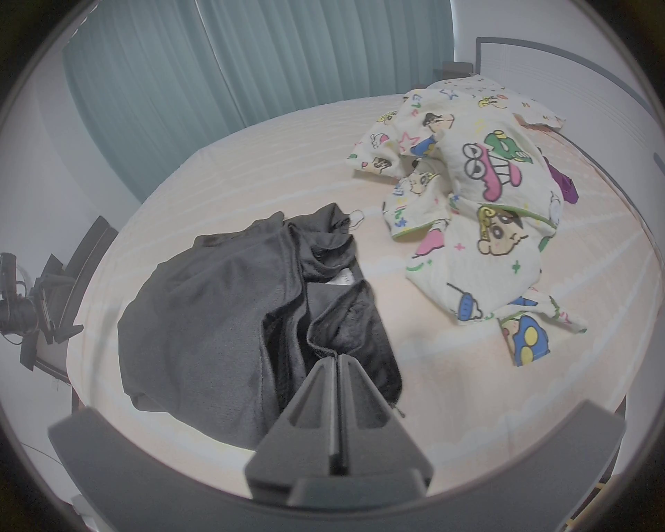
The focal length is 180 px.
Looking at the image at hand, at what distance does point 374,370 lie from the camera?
0.106 meters

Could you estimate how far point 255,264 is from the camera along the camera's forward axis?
15.7 centimetres

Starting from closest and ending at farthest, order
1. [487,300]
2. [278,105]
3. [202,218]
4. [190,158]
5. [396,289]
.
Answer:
[487,300]
[396,289]
[202,218]
[190,158]
[278,105]

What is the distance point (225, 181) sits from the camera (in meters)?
0.367

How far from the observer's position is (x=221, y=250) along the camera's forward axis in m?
0.185

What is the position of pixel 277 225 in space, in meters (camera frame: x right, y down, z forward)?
(-0.061, -0.045, 0.193)

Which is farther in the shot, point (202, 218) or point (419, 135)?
point (202, 218)

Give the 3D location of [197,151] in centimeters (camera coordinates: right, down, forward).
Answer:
(-95.9, -82.2, 94.8)

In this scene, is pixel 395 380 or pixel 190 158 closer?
pixel 395 380

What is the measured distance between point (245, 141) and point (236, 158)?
0.725ft

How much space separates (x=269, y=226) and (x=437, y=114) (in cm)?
23.3

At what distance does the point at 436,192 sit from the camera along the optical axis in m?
0.140

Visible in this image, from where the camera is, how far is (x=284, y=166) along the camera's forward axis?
0.333 meters

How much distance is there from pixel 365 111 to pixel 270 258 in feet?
2.320

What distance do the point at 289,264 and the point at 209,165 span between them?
68.5 centimetres

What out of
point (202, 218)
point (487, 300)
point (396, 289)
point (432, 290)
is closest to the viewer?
point (487, 300)

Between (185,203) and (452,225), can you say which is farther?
(185,203)

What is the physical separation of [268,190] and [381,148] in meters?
0.194

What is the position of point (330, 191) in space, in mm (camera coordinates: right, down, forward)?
(-2, -109, 248)

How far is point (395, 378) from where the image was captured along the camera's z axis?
0.336 feet

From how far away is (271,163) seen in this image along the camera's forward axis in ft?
1.189

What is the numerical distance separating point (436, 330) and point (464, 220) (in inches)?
3.45

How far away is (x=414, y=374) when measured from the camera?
0.107 metres
